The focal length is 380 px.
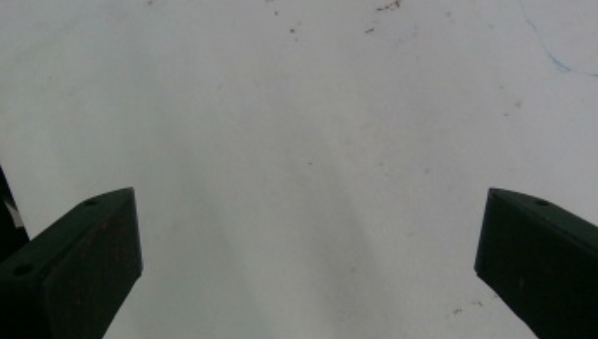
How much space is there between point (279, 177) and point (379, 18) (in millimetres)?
101

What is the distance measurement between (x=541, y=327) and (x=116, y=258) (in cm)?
9.2

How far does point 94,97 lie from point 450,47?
19.8 cm

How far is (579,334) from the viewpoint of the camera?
72 mm

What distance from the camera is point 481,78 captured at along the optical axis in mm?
204

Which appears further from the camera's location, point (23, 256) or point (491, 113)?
point (491, 113)

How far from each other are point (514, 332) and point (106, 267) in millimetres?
205

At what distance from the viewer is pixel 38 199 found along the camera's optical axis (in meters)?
0.21

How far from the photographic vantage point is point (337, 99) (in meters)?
0.20

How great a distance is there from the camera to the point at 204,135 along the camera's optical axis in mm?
206

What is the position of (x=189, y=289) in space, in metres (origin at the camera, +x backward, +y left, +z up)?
(-0.203, 0.061, -0.067)

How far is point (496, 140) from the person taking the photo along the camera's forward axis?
0.20 m

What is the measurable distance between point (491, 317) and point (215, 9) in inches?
8.73

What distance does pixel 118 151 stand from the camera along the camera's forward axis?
8.16 inches

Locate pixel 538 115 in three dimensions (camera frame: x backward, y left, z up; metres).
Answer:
(-0.202, -0.123, 0.028)

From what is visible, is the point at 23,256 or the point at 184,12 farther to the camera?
the point at 184,12

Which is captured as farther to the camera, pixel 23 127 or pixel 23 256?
pixel 23 127

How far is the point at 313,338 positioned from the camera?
20.0cm

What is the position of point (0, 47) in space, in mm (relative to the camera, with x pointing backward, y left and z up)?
(-212, 177, 73)

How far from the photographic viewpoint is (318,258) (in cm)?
20.2

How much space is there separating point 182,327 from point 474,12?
0.23 meters
